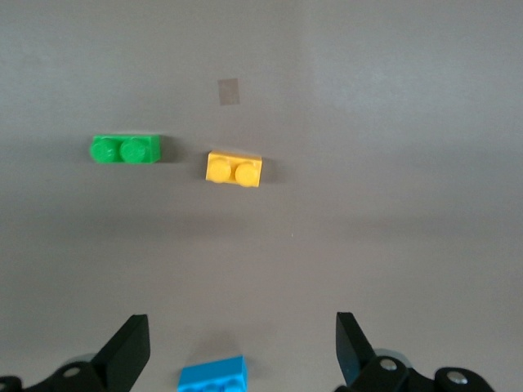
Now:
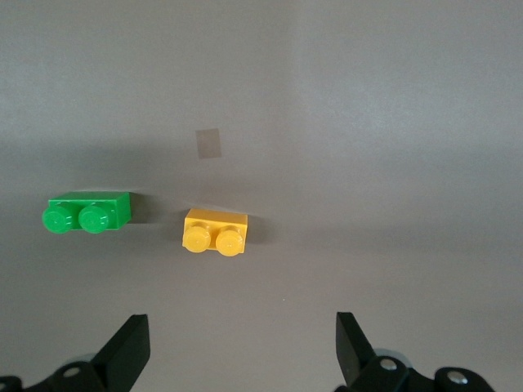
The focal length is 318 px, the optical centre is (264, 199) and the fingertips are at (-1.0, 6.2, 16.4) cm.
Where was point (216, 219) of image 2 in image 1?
[235, 156]
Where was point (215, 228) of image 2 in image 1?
[234, 163]
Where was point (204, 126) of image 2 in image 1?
[225, 75]
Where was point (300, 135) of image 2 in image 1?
[309, 85]
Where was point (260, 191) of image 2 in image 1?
[272, 135]
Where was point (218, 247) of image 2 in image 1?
[237, 178]
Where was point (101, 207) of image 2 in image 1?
[138, 142]
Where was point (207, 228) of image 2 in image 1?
[228, 161]
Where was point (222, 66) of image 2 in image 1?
[241, 22]
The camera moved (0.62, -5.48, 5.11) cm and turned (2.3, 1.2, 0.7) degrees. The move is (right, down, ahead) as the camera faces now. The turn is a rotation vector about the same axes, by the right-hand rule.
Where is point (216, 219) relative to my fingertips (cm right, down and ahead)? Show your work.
Match in image 1: (235, 156)
Lens distortion: small
Corrected for the turn = (235, 156) rotated by (-2.3, -1.2, -0.7) degrees = (228, 169)
Shift in y = 169 - 219 = -50 px
Pixels from centre = 169 - 199 = -30 px
Depth = (focal length * move down - pixels from centre * move ahead) / shift = (318 * (-5.48) - (-30) * 5.11) / (-50) = (-1742.64 - (-153.3)) / (-50) = -1589.34 / (-50) = 31.8 cm
Right of the camera = (x - centre x) * depth / focal length = (216 - 264) * 31.8 / 318 = -4.8 cm
Down from the camera = (y - centre y) * depth / focal length = (219 - 199) * 31.8 / 318 = 2.0 cm
From the fingertips = (right, down, depth) - fingertips = (-4.8, 2.0, 31.8) - (-1.0, 6.2, 16.4) = (-3.8, -4.2, 15.4) cm
Between the fingers? no
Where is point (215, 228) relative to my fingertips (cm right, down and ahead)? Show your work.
Match in image 1: (234, 163)
Lens distortion: small
Corrected for the turn = (234, 163) rotated by (-2.3, -1.2, -0.7) degrees = (227, 176)
Shift in y = 176 - 228 = -52 px
Pixels from centre = 176 - 199 = -23 px
Depth = (focal length * move down - pixels from centre * move ahead) / shift = (318 * (-5.48) - (-23) * 5.11) / (-52) = (-1742.64 - (-117.53)) / (-52) = -1625.11 / (-52) = 31.3 cm
Right of the camera = (x - centre x) * depth / focal length = (215 - 264) * 31.3 / 318 = -4.8 cm
Down from the camera = (y - centre y) * depth / focal length = (228 - 199) * 31.3 / 318 = 2.9 cm
From the fingertips = (right, down, depth) - fingertips = (-4.8, 2.9, 31.3) - (-1.0, 6.2, 16.4) = (-3.8, -3.3, 14.9) cm
Between the fingers? no
